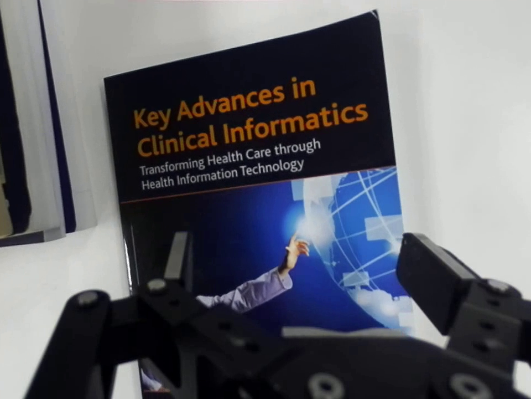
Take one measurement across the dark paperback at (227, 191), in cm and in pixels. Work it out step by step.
Physical span: about 15.1 cm
Edges: (120, 204), (396, 171)
Span in the image = sqrt((396 - 120)^2 + (204 - 171)^2) = 278 px
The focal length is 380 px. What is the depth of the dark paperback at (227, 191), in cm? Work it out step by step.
Depth = focal length * physical span / span in the image = 380 * 15.1 / 278 = 20.6 cm
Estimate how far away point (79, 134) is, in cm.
24.3
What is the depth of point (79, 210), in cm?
22.9
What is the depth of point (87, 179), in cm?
24.2
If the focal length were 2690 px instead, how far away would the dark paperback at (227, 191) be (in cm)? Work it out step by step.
Depth = focal length * physical span / span in the image = 2690 * 15.1 / 278 = 146.1 cm
